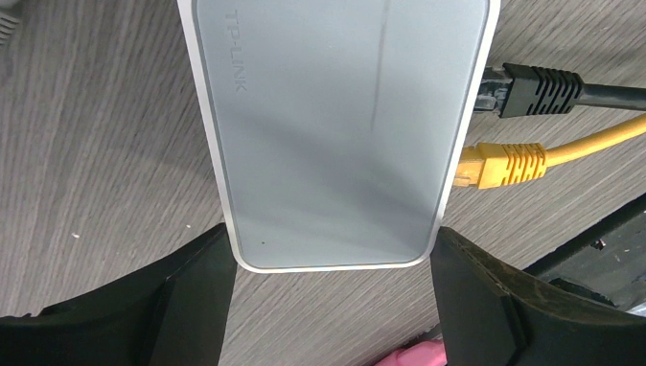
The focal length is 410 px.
<question>Which lies at a shorter distance from the camera: the point at (401, 299) or the point at (97, 154)?</question>
<answer>the point at (97, 154)</answer>
<question>how far is the point at (366, 357) from the point at (97, 154) in real life</question>
<answer>23.8 cm</answer>
<question>the depth at the point at (366, 357)?</question>
<answer>30.4 cm</answer>
<question>camera distance: the point at (367, 168) less than the point at (124, 224)? Reply YES or NO.</question>
<answer>YES</answer>
<question>Please identify which of the point at (242, 148) and the point at (117, 130) is nearest the camera.</question>
<answer>the point at (242, 148)</answer>
<question>Let me check the distance from the point at (401, 299) to the point at (117, 130).</question>
<answer>17.7 cm</answer>
